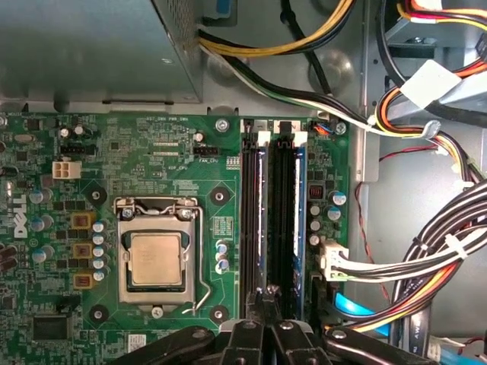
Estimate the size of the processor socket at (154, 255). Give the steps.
Actual size: about 3.2 cm
Opposite edges: (154, 232), (155, 285)
Size in the image = sqrt((155 - 154)^2 + (285 - 232)^2) = 53 px
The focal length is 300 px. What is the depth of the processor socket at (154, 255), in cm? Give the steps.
Depth = focal length * actual size / size in the image = 300 * 3.2 / 53 = 18.1 cm
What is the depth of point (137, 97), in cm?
17.6
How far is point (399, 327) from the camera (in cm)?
14.8
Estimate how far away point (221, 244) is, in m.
0.187
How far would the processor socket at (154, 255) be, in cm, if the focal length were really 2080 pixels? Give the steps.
Depth = focal length * actual size / size in the image = 2080 * 3.2 / 53 = 125.6 cm
